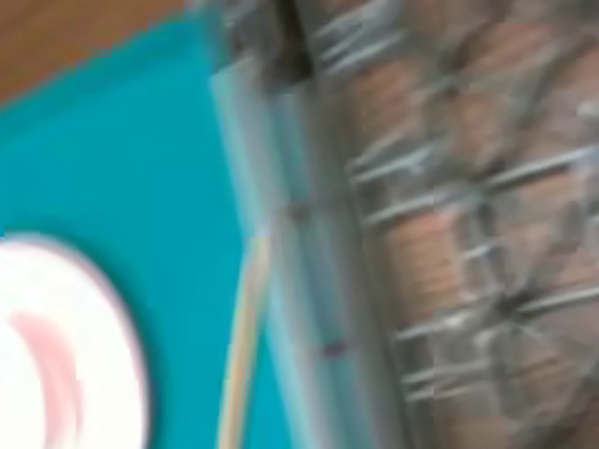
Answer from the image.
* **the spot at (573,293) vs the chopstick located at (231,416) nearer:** spot at (573,293)
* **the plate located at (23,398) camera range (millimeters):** 368
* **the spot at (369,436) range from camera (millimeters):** 270
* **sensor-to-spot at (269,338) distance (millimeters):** 358
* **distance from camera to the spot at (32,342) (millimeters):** 391
